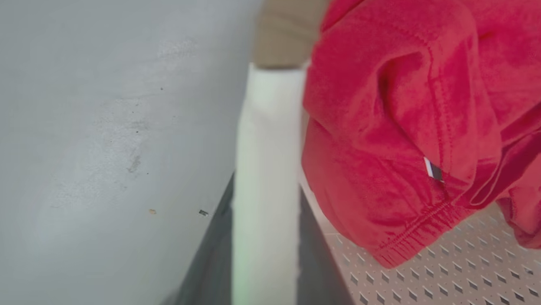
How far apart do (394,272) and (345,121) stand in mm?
144

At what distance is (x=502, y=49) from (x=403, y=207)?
4.23 inches

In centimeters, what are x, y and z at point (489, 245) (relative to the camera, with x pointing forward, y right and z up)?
(23.9, 18.6, -7.9)

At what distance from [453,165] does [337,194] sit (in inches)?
2.94

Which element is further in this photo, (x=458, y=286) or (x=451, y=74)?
(x=458, y=286)

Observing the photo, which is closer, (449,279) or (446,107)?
(446,107)

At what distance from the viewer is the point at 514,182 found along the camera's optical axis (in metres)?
0.172

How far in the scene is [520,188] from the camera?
180mm

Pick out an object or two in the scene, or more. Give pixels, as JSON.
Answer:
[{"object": "white side handle", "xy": [267, 125]}]

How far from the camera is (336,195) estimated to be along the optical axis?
20.5 centimetres

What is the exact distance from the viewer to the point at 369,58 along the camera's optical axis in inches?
5.48

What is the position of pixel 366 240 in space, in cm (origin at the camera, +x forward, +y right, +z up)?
(20.9, 7.0, -6.3)

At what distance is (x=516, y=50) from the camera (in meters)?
0.149

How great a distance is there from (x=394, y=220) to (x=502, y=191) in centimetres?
6.7

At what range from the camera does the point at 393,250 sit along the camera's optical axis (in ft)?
0.683

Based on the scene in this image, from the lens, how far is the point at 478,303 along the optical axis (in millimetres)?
205

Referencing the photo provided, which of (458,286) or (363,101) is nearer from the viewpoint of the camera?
(363,101)

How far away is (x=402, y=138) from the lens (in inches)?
6.26
